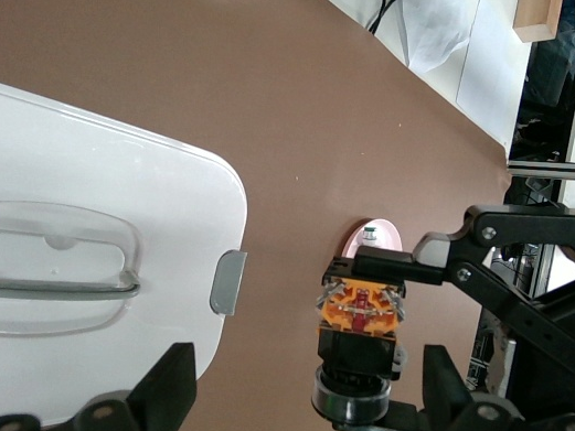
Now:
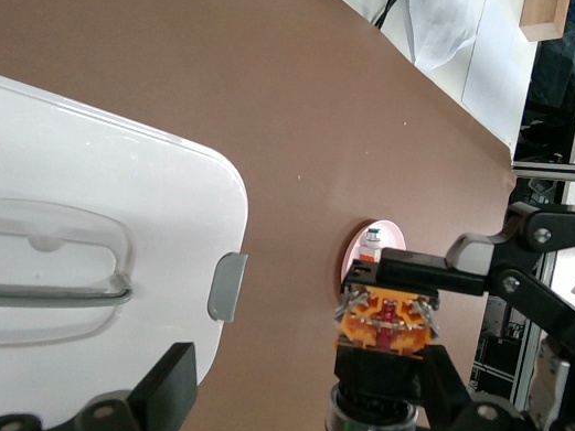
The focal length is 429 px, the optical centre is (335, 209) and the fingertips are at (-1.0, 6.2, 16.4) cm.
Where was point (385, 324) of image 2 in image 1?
[359, 310]
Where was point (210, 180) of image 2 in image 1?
[211, 182]
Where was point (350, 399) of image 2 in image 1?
[331, 375]
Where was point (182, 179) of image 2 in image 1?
[185, 181]
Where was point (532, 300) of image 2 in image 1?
[480, 288]
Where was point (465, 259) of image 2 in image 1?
[425, 254]
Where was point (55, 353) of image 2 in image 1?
[70, 344]
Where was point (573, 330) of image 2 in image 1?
[515, 312]
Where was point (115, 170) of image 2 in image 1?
[122, 173]
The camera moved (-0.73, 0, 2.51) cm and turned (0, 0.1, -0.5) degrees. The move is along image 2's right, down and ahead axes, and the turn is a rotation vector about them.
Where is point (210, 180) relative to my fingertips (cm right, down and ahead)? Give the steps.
Same point in image 1: (211, 182)
Lens distortion: small
Without the rotation = (211, 182) rotated by (0, -0.1, 0.5) degrees = (210, 181)
Disparity in y = 181 - 180 = 1 px, too small to triangulate
Depth: about 36.5 cm
Right of the camera = (x - centre x) * depth / focal length = (210 - 335) * 36.5 / 429 = -10.6 cm
Down from the camera = (y - centre y) * depth / focal length = (180 - 209) * 36.5 / 429 = -2.5 cm
Offset = (right, down, depth) - fingertips = (-10.6, -2.5, 36.5) - (-1.0, 6.2, 16.4) = (-9.6, -8.7, 20.1) cm
Between the fingers? no
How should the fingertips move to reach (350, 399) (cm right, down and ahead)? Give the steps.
Same point in image 1: (331, 375)
Lens distortion: small
Without the rotation = (331, 375) rotated by (0, -0.1, 0.5) degrees = (329, 375)
Disparity in y = 375 - 399 = -24 px
Pixels from centre = 375 - 209 = 166 px
Depth = (focal length * move down - pixels from centre * move ahead) / disparity = (429 * 0 - 166 * 2.51) / (-24) = (0 - 416.66) / (-24) = -416.66 / (-24) = 17.4 cm
Right of the camera = (x - centre x) * depth / focal length = (350 - 335) * 17.4 / 429 = 0.6 cm
Down from the camera = (y - centre y) * depth / focal length = (399 - 209) * 17.4 / 429 = 7.7 cm
Offset = (right, down, depth) - fingertips = (0.6, 7.7, 17.4) - (-1.0, 6.2, 16.4) = (1.6, 1.5, 1.0) cm
Between the fingers? maybe
